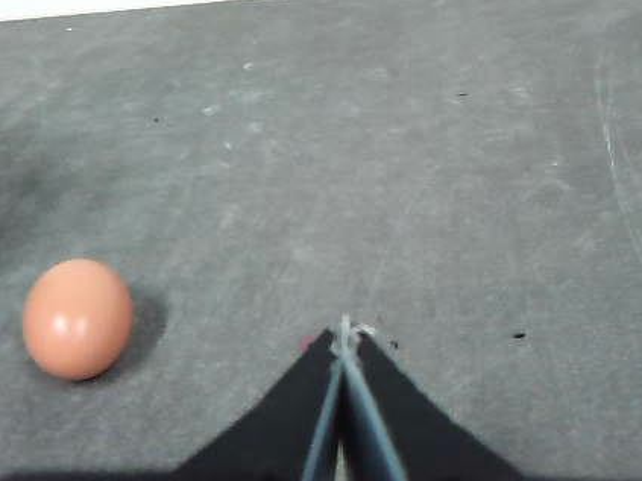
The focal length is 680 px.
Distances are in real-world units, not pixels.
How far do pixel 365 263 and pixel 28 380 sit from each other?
15.9cm

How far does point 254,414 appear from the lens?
0.311 feet

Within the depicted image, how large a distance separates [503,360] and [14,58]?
1.846 ft

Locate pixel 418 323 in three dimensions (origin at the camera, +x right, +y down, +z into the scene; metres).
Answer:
(0.043, 0.037, 0.299)

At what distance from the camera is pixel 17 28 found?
2.390ft

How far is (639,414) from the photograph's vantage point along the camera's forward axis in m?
0.248

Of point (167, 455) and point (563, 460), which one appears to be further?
point (167, 455)

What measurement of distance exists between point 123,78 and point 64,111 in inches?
2.58

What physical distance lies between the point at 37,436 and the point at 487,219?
0.230m

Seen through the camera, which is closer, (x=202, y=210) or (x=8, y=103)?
(x=202, y=210)

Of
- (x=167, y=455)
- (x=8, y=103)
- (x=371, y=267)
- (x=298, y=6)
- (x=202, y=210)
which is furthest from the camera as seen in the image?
(x=298, y=6)

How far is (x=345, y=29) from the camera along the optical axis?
0.617m

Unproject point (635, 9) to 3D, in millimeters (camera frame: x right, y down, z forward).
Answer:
(269, -198, 570)

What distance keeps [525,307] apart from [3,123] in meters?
0.419

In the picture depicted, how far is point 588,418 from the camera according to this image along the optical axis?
0.250 metres

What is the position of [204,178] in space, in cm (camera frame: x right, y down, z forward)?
(-7.3, -3.9, 42.7)

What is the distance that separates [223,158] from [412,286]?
17.9cm

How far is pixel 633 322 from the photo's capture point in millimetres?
284

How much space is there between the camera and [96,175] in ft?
1.462

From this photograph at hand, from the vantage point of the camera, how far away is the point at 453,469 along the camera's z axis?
0.081 metres

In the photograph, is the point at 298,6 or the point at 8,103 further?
the point at 298,6

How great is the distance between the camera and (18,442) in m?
0.277

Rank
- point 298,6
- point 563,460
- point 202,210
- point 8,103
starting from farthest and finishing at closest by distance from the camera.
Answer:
point 298,6 > point 8,103 > point 202,210 > point 563,460
